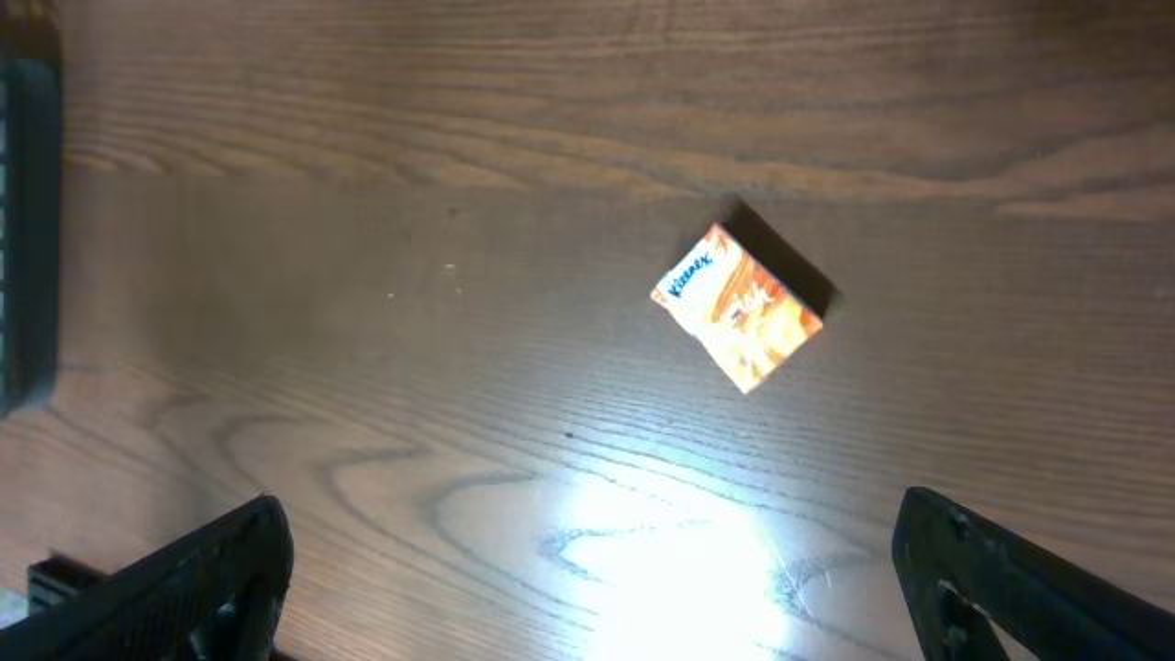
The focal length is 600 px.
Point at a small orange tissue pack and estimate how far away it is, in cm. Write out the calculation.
Location: (724, 296)
Edges: (685, 260), (784, 358)
Apparent size = √((784 - 685)² + (358 - 260)²) = 139 px
Physical size ≈ 6.8 cm
Distance = focal length × physical size / apparent size = 600 × 6.8 / 139 = 29.4 cm
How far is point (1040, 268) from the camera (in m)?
0.273
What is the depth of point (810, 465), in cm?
31.7
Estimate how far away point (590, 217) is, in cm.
35.4
